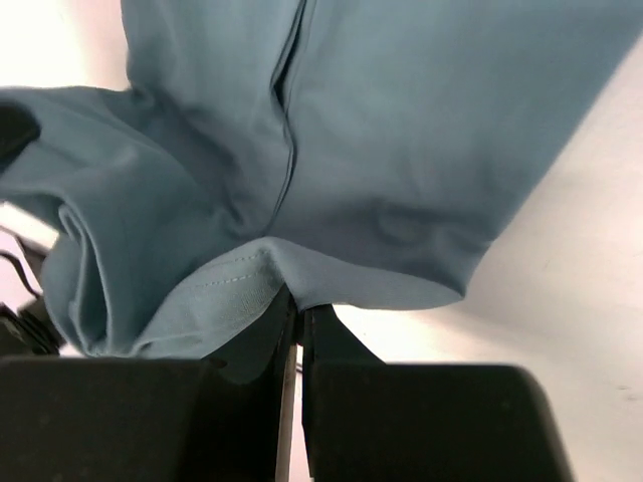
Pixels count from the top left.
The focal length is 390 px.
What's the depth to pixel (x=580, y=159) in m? 0.162
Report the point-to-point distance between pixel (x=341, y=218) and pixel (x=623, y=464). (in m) 0.227
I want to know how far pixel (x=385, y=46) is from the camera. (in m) 0.172
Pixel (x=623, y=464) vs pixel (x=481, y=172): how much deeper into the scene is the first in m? 0.058
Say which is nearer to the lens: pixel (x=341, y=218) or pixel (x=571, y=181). pixel (x=571, y=181)
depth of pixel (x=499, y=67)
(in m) 0.157
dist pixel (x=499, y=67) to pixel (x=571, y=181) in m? 0.058
